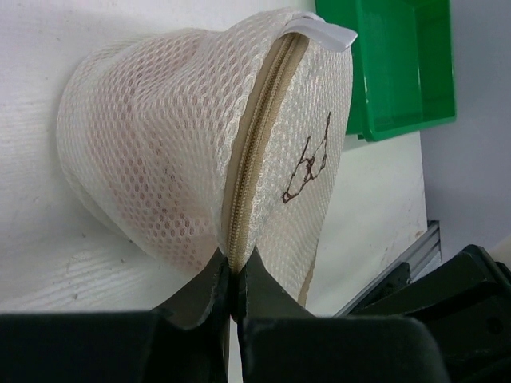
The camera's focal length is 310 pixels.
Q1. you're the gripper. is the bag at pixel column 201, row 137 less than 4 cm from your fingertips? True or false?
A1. false

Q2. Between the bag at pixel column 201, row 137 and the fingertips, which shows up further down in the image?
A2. the fingertips

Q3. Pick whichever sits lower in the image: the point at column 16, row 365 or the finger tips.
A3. the point at column 16, row 365

